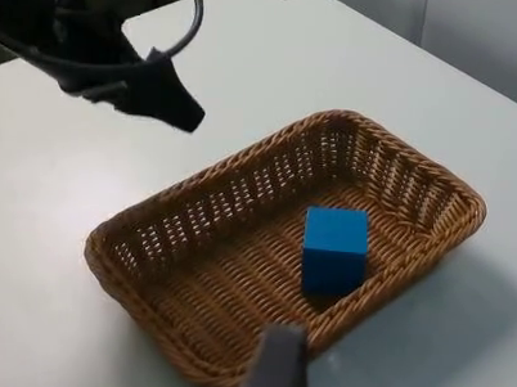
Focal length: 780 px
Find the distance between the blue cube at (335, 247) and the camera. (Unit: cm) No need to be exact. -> 62 centimeters
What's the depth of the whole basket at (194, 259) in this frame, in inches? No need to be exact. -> 27 inches
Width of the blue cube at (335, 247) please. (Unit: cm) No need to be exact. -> 5 centimeters
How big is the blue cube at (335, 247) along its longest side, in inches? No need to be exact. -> 3 inches
